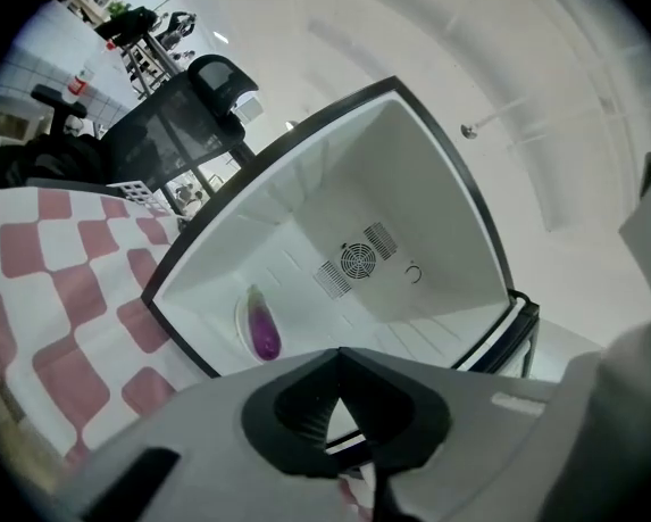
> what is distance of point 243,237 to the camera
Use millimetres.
273mm.
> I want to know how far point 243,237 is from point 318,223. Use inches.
6.8in.
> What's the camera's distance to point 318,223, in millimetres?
386mm.
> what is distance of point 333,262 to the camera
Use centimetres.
39.9cm.
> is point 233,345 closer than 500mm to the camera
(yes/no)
Yes.
